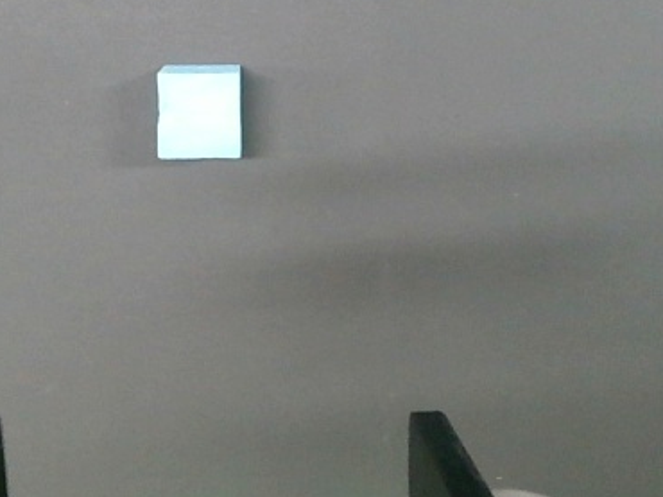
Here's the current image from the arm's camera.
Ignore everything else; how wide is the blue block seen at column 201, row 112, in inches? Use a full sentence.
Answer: The width of the blue block seen at column 201, row 112 is 2.4in.
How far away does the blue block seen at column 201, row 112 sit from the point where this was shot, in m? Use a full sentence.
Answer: Along the camera's viewing axis, the blue block seen at column 201, row 112 is 0.488m out.
